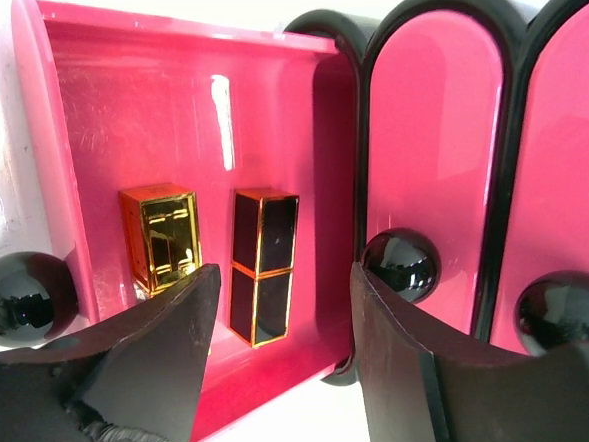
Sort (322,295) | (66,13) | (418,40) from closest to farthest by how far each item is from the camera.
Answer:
(66,13)
(418,40)
(322,295)

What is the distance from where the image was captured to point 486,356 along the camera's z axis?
0.06 metres

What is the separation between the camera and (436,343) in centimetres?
7.4

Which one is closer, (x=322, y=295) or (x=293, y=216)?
(x=293, y=216)

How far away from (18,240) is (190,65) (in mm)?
91

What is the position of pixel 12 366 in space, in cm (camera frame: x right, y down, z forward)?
(-3.1, 1.6, 4.3)

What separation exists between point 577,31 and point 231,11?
13.5cm

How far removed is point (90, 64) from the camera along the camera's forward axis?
136 millimetres

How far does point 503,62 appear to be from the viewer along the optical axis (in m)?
0.12

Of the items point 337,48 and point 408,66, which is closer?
point 408,66

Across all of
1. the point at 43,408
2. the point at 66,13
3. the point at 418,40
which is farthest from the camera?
the point at 418,40

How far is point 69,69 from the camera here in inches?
5.21

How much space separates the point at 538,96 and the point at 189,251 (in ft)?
0.42

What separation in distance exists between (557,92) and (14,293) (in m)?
0.17

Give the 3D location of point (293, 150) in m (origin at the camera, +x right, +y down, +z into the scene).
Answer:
(0.000, -0.036, 0.201)

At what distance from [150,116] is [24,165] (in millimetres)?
47

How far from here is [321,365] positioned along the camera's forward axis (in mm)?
215

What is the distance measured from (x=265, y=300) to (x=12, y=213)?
0.10m

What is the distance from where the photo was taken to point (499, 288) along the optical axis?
5.19 inches

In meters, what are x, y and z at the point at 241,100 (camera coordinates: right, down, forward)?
(-0.024, -0.055, 0.179)

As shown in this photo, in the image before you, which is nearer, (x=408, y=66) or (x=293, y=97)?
(x=408, y=66)

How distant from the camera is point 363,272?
0.427 ft

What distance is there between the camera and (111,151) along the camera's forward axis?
5.87 inches
